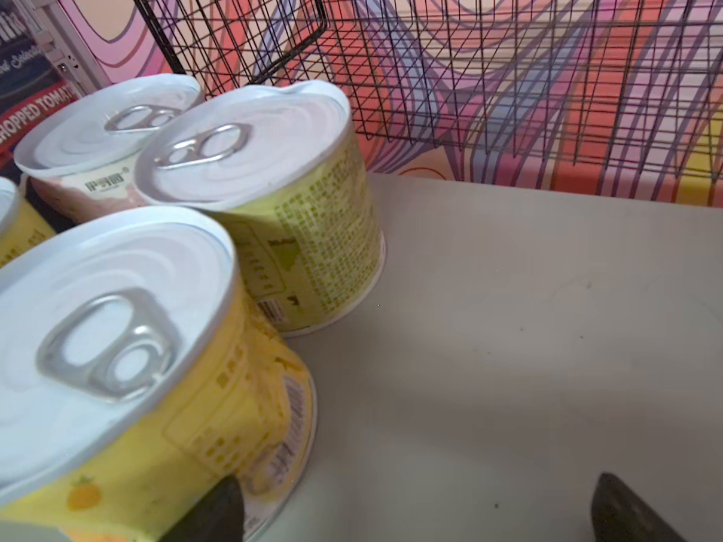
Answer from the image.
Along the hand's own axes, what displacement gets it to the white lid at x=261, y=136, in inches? The gripper should go 1.9 in to the left, 2.5 in up and 3.2 in forward.
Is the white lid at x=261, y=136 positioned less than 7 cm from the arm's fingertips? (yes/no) no
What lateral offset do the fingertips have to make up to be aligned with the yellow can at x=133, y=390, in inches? 2.0 in to the left, more or less.
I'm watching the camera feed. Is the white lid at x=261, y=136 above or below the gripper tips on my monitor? In the image, the white lid at x=261, y=136 is above the gripper tips.
